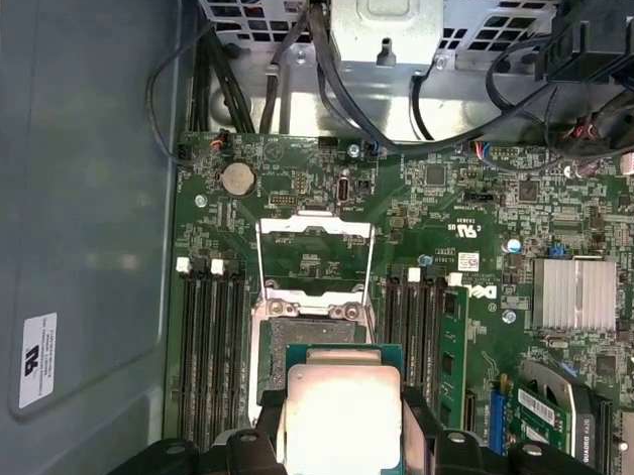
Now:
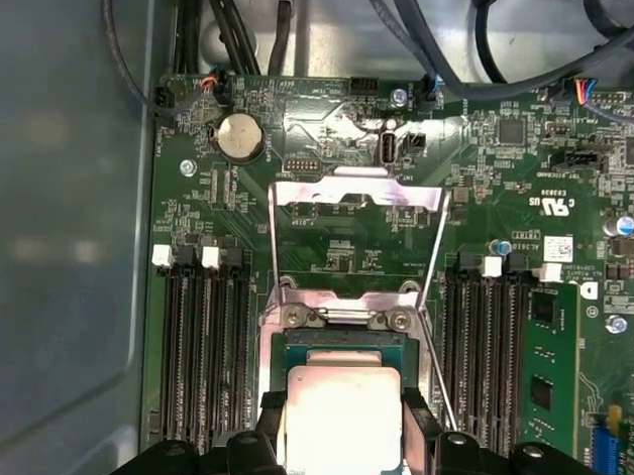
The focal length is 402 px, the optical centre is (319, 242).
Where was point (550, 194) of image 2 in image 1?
[463, 221]
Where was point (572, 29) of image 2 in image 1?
[485, 99]
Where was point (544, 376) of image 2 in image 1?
[449, 352]
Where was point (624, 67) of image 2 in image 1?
[523, 127]
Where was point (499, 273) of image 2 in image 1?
[418, 279]
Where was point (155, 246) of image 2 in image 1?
[178, 258]
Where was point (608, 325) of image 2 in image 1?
[503, 317]
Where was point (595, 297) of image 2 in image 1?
[494, 296]
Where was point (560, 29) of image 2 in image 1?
[477, 97]
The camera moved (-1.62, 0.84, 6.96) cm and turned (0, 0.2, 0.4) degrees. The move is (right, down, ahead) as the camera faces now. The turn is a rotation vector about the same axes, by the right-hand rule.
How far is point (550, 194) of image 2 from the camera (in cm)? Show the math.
Same point in image 1: (463, 221)
Lens distortion: small
Corrected for the turn = (463, 221) rotated by (0, -0.2, -0.4) degrees = (461, 220)
Disparity in x = 461 - 550 = -89 px
Pixels from centre = 461 - 319 = 142 px
Depth = (focal length · move right - pixels from centre · move ahead) / disparity = (402 · (-1.62) - 142 · 6.96) / (-89) = (-651.24 - 988.32) / (-89) = -1639.56 / (-89) = 18.4 cm
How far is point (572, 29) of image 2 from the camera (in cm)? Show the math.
Same point in image 1: (485, 99)
Lens distortion: small
Corrected for the turn = (485, 99) rotated by (0, -0.2, -0.4) degrees = (482, 98)
Disparity in x = 482 - 572 = -90 px
Pixels from centre = 482 - 319 = 163 px
Depth = (focal length · move right - pixels from centre · move ahead) / disparity = (402 · (-1.62) - 163 · 6.96) / (-90) = (-651.24 - 1134.48) / (-90) = -1785.72 / (-90) = 19.8 cm
